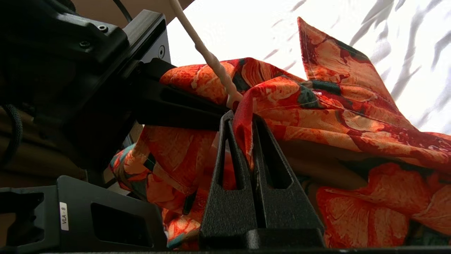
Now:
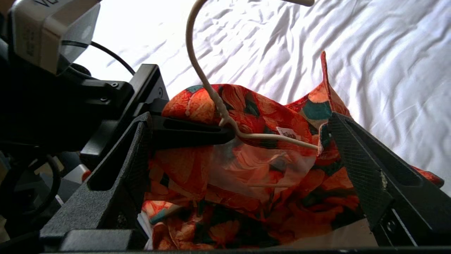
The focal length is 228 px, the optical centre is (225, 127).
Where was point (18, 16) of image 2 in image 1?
out of view
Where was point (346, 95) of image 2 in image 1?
out of view
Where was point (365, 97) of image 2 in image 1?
out of view
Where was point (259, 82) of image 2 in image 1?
hidden
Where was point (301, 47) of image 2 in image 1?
[414, 33]
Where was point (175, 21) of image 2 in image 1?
[242, 21]
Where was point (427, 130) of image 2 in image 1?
out of view
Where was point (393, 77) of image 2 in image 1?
out of view
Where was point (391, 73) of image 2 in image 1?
out of view
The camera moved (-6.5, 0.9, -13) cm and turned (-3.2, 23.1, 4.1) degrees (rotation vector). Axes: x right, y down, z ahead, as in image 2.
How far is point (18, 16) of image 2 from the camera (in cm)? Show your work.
In image 1: out of view, so can't triangulate
Depth by eye ≈ 11.2 cm
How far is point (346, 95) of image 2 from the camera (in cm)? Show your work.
In image 1: out of view, so can't triangulate
Depth by eye ≈ 53.2 cm
